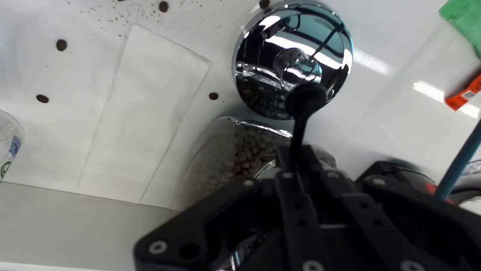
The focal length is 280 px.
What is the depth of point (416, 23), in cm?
29.2
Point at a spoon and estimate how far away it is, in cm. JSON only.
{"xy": [306, 98], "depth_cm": 13.5}
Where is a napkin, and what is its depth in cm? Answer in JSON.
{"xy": [150, 109], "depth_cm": 30.9}
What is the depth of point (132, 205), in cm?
39.2
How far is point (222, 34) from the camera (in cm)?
27.2
